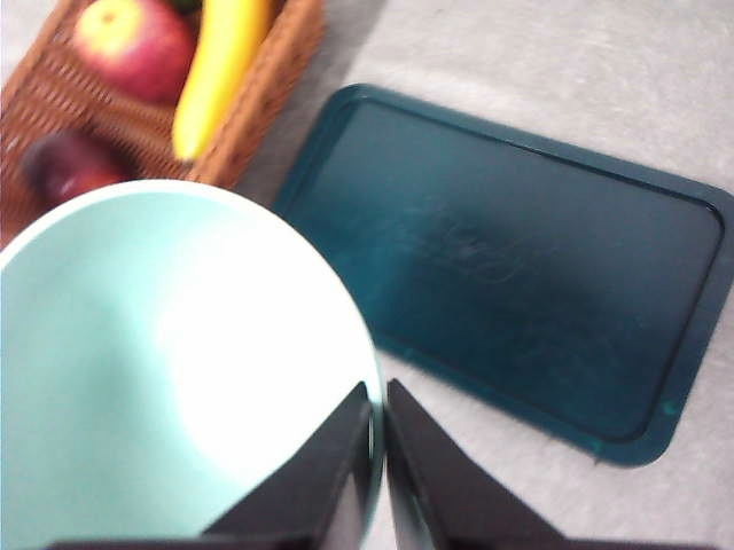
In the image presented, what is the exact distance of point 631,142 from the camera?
30.5 cm

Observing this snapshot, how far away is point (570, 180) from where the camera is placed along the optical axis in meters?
0.305

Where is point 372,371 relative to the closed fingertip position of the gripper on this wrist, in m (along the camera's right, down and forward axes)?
(-0.002, -0.008, -0.008)

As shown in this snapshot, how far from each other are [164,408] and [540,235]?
220 mm

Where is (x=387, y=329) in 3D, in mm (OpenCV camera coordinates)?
(7, 33, 308)

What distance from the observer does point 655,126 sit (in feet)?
0.998

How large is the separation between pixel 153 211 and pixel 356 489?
93 millimetres

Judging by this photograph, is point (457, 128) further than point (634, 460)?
Yes

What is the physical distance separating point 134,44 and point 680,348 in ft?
1.205

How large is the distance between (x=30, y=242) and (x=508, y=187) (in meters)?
0.250

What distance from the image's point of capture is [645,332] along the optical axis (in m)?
0.275

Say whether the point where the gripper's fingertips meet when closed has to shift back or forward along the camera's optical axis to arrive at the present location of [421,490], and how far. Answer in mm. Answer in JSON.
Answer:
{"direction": "back", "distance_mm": 46}

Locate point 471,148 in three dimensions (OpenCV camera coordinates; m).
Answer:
(0.060, -0.079, 0.326)

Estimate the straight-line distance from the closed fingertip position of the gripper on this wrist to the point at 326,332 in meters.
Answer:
0.042

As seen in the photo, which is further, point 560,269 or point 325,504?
point 560,269

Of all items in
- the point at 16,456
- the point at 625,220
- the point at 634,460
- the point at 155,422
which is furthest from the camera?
the point at 625,220

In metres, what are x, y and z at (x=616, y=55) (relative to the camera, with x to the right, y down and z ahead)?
(0.149, -0.135, 0.321)

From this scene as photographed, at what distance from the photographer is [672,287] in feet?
0.909

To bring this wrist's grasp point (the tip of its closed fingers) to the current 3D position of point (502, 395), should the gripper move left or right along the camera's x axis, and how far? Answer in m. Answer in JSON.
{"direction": "right", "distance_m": 0.068}

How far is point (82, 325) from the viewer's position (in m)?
0.164

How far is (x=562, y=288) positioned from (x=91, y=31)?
32.9cm

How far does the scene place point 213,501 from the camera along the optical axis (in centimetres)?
16.5

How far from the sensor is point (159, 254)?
159mm

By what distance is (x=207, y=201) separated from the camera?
0.430ft

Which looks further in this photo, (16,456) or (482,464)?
(482,464)

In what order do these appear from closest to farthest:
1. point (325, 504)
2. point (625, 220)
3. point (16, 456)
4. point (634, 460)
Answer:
point (325, 504) < point (16, 456) < point (634, 460) < point (625, 220)
